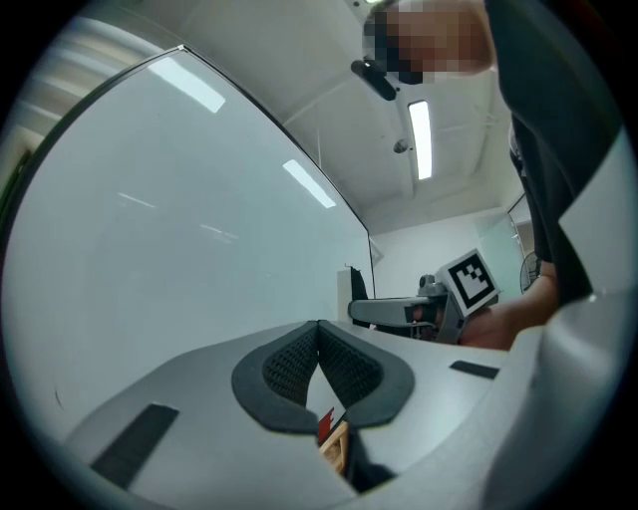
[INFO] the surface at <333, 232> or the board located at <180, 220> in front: board located at <180, 220>
